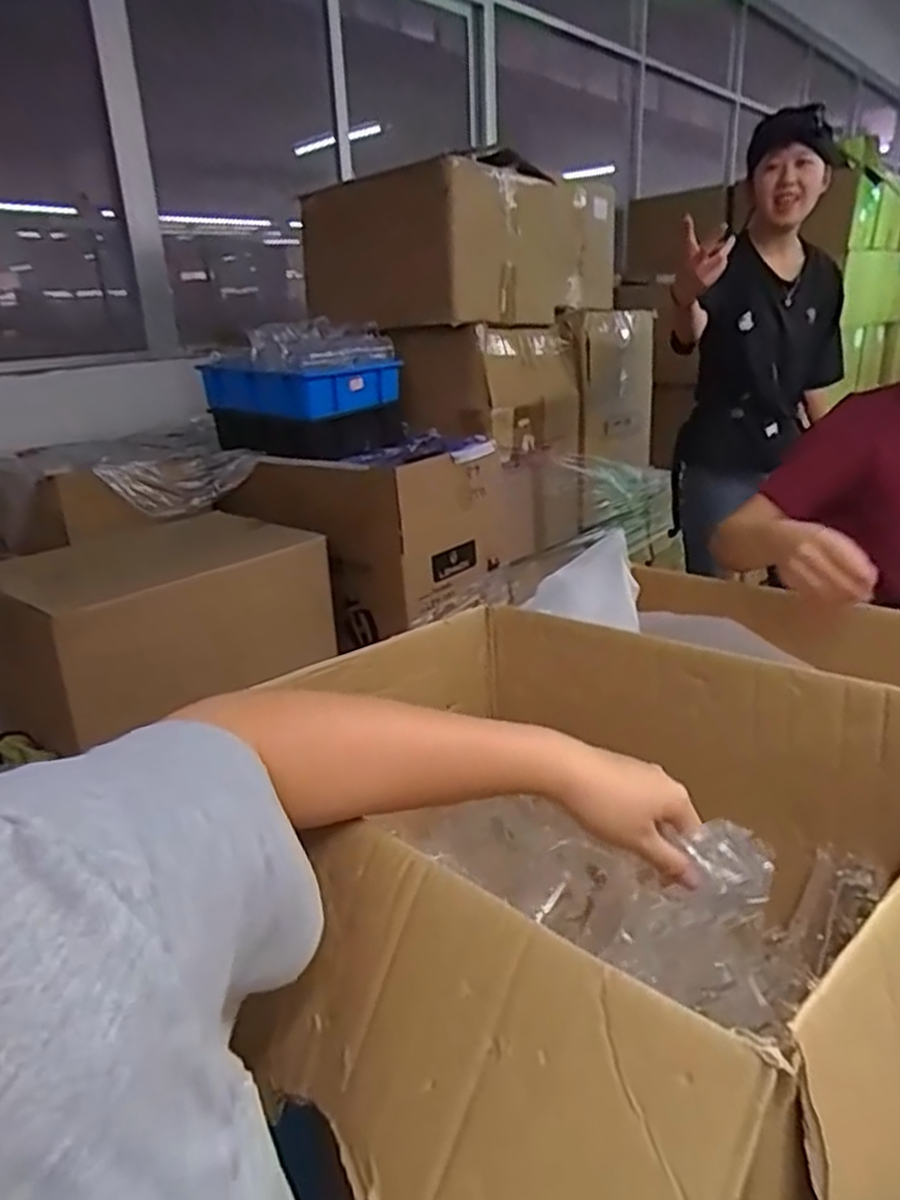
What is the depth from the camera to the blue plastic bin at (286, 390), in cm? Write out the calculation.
Edge pixels: (204, 391), (400, 390)
Physical size parallel to the image plane ~ 42.3 cm
Apparent size = sqrt((400 - 204)**2 + (391 - 390)**2) = 196 px
Focal length ~ 770 px
Distance = focal length * physical size / apparent size = 770 * 42.3 / 196 = 166.2 cm
